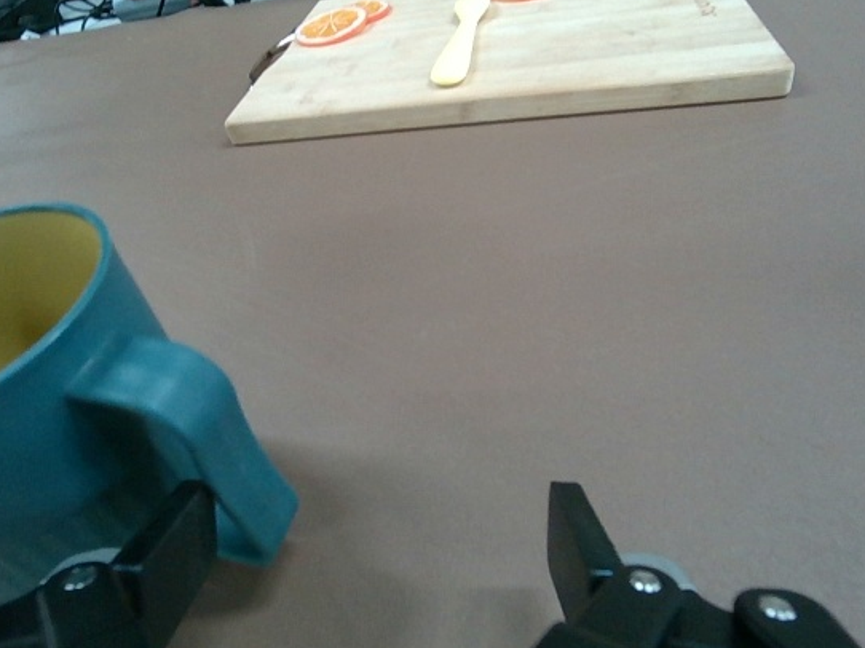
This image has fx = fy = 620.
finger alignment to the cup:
Left: 65 mm, then up: 38 mm.
